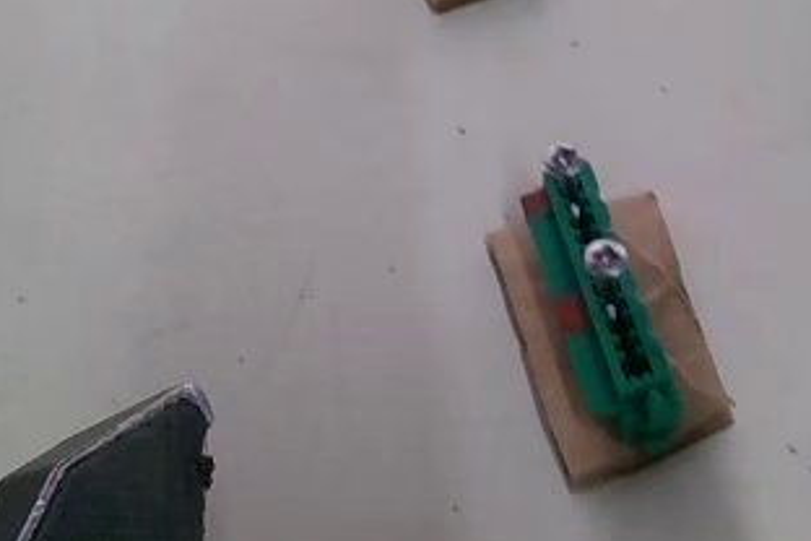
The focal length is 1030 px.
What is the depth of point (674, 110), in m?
0.188
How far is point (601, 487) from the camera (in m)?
0.150
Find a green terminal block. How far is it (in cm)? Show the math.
Location: (619, 362)
Opposite edges: (543, 166), (654, 449)
Size in the image = sqrt((654 - 543)**2 + (449 - 166)**2) = 304 px
Physical size ~ 4.6 cm
Depth = focal length * physical size / size in the image = 1030 * 4.6 / 304 = 15.6 cm
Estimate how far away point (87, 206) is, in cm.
17.7
